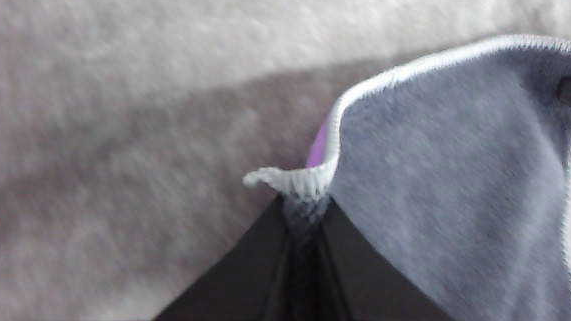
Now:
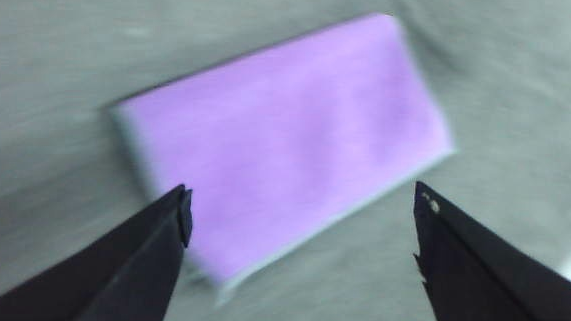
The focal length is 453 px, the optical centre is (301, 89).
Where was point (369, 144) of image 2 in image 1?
out of view
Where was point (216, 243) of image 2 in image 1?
out of view
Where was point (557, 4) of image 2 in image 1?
out of view
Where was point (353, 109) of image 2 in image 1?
out of view
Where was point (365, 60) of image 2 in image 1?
out of view
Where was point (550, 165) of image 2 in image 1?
out of view
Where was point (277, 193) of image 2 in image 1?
out of view
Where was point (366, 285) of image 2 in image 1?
out of view
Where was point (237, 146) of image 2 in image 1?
out of view
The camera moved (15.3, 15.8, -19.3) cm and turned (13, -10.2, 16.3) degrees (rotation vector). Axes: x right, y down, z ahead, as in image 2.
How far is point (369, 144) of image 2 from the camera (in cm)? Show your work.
Same point in image 1: out of view, so can't triangulate
Depth ≈ 33.9 cm
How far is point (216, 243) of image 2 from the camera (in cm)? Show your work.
Same point in image 1: out of view, so can't triangulate
Depth ≈ 26.6 cm
